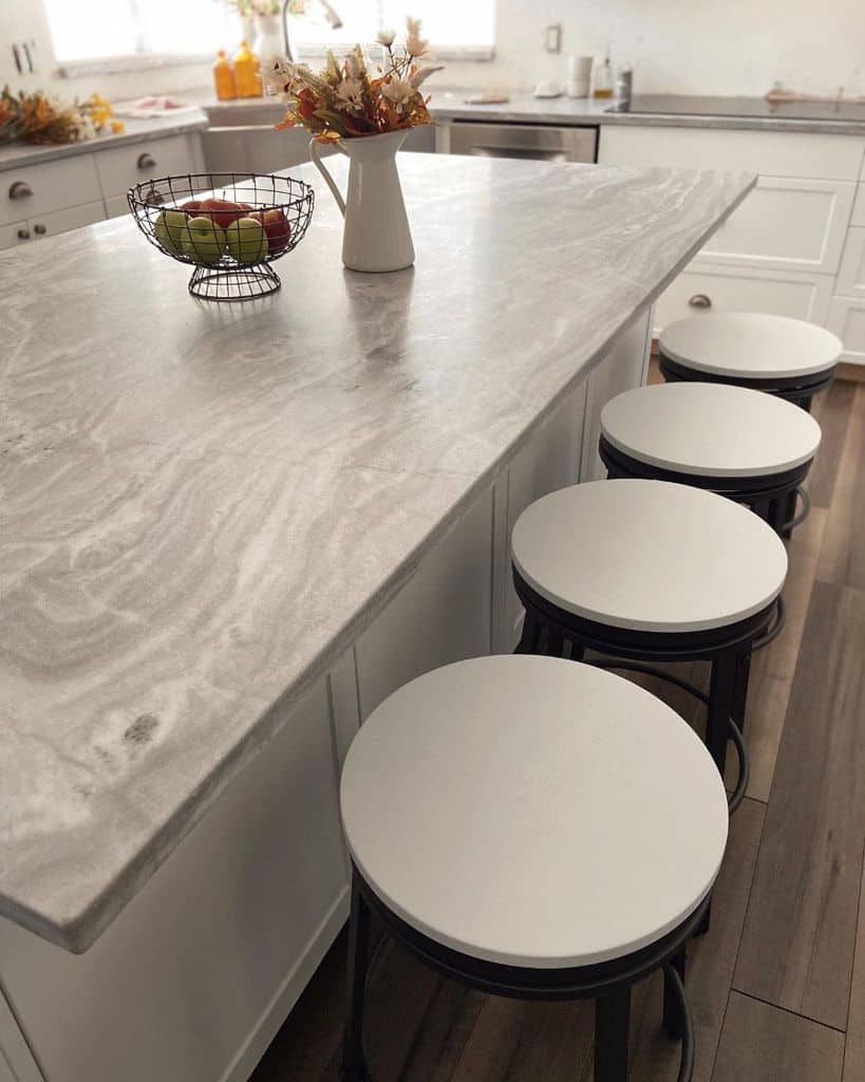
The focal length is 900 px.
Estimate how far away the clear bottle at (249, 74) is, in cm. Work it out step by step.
Endpoints: (244, 43), (252, 98)
Real size ≈ 27.3 cm
Size in the image = √((252 - 244)² + (98 - 43)²) = 56 px
Depth = focal length × real size / size in the image = 900 × 27.3 / 56 = 438.8 cm
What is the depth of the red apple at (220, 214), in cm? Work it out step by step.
Endpoints: (200, 213), (245, 213)
Real size ≈ 7.3 cm
Size in the image = 245 - 200 = 45 px
Depth = focal length × real size / size in the image = 900 × 7.3 / 45 = 146.0 cm
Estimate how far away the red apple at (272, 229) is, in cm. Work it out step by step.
Endpoints: (261, 209), (282, 252)
Real size ≈ 8.1 cm
Size in the image = √((282 - 261)² + (252 - 209)²) = 48 px
Depth = focal length × real size / size in the image = 900 × 8.1 / 48 = 151.9 cm
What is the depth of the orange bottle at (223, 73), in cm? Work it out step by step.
Endpoints: (221, 50), (226, 101)
Real size ≈ 25.1 cm
Size in the image = √((226 - 221)² + (101 - 50)²) = 51 px
Depth = focal length × real size / size in the image = 900 × 25.1 / 51 = 442.9 cm
